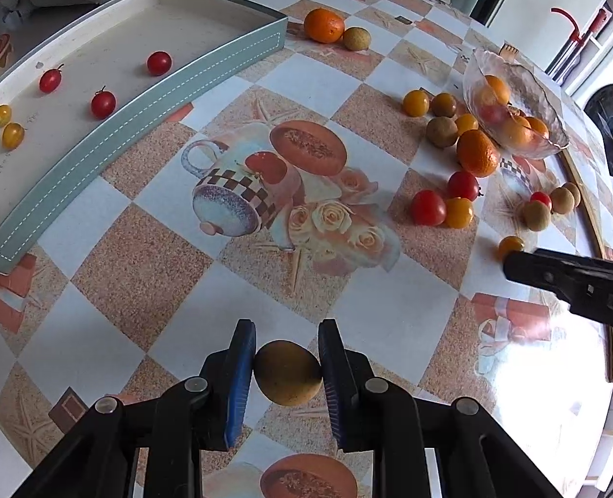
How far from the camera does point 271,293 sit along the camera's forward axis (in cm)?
15.2

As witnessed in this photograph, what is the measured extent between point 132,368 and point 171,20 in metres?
0.324

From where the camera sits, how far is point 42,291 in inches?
4.97

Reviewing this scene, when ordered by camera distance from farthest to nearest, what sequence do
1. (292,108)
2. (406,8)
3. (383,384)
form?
(406,8) > (292,108) > (383,384)

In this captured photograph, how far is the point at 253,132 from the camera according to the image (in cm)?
18.6

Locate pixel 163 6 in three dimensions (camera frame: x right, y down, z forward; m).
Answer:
(-0.163, -0.290, 0.238)

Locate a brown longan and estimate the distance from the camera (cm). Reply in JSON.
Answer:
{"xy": [287, 371], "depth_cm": 10.3}

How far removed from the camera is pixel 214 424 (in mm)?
67

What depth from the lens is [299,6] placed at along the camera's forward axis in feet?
0.873

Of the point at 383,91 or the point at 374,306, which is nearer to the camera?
the point at 374,306

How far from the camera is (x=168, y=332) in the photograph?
13.6 centimetres

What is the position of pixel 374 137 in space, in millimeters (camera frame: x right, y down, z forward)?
(50, -80, 201)

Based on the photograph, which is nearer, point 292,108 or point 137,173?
point 137,173

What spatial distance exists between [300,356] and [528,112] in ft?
1.147

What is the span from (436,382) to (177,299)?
150mm

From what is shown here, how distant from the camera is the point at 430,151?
8.15 inches

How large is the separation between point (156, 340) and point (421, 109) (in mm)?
241

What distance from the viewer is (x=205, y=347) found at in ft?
0.449
